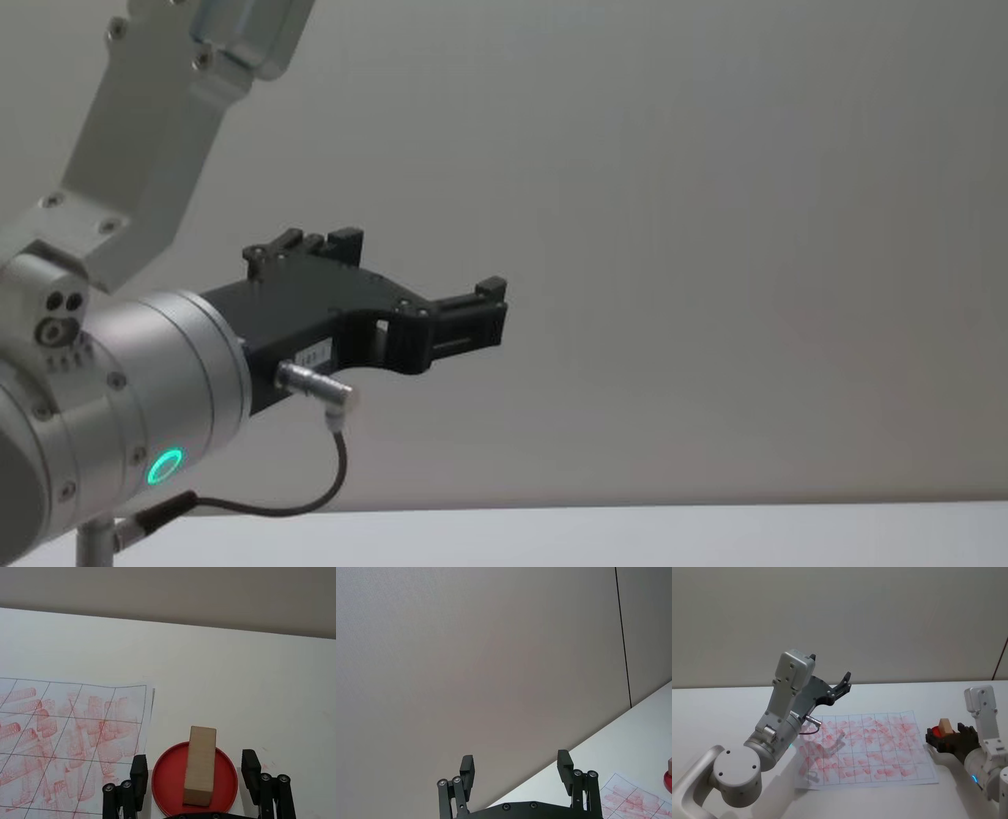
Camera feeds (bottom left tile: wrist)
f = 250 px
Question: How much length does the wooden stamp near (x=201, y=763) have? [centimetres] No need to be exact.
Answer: 5

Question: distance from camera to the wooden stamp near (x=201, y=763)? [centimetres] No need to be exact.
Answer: 17

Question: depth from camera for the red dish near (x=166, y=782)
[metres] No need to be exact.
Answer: 0.19

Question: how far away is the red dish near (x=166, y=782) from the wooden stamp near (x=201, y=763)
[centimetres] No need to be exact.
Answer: 4

